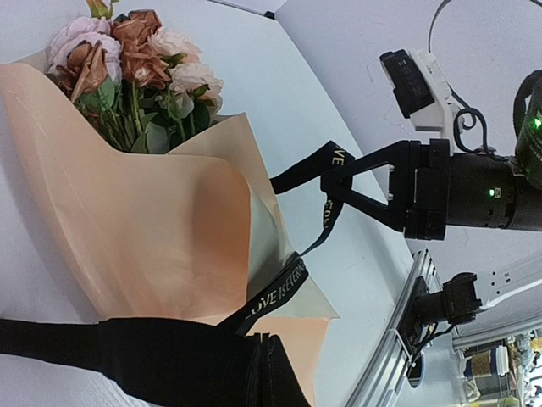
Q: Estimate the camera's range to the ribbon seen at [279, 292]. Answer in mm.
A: 201 millimetres
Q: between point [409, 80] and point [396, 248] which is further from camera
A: point [396, 248]
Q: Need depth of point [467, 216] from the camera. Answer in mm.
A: 171 millimetres
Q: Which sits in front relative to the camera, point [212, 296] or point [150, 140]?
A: point [212, 296]
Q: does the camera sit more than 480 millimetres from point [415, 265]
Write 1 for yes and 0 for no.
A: 1
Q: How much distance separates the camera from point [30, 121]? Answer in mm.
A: 152 millimetres
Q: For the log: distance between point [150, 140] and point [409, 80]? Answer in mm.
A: 246 millimetres
